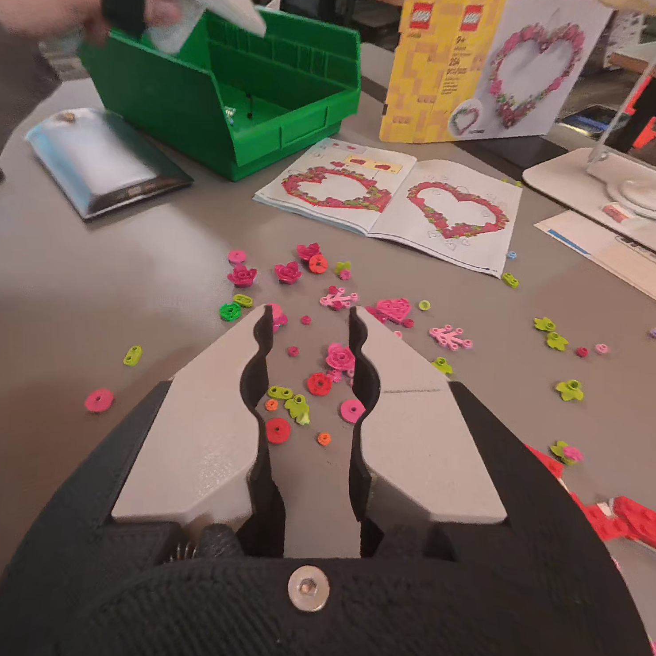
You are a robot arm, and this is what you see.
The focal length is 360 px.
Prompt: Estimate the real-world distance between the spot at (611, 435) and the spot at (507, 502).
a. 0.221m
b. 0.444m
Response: a

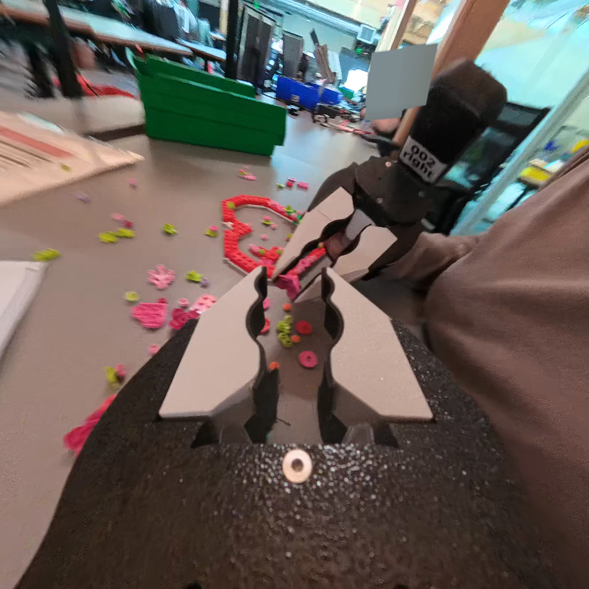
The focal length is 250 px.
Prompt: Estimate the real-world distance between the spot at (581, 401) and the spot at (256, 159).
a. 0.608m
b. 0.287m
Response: a

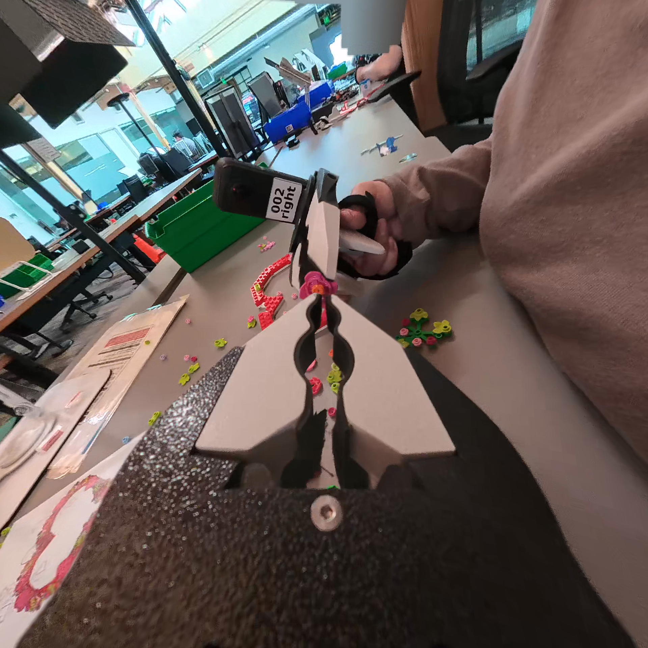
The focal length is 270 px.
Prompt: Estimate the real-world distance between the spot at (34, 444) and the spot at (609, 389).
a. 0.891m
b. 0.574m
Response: b

